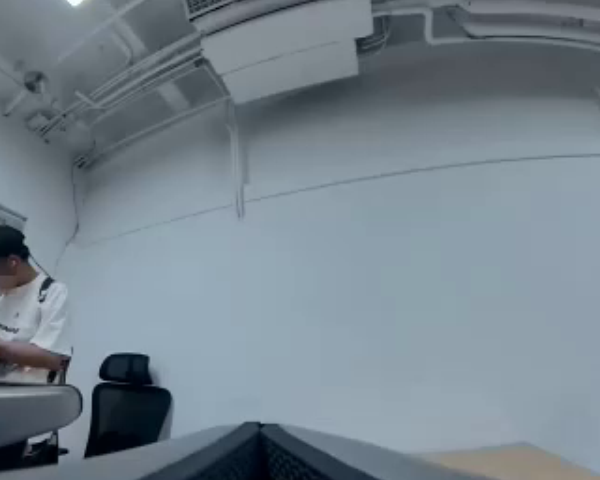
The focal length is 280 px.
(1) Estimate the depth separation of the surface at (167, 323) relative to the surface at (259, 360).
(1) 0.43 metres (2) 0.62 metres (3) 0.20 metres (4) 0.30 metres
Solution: 3
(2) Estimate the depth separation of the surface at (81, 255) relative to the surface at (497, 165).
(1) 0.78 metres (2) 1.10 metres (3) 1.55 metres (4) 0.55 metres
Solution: 4
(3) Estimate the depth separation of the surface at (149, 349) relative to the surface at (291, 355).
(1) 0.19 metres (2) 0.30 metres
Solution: 1
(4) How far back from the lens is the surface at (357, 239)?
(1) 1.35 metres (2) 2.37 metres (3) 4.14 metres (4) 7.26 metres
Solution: 1
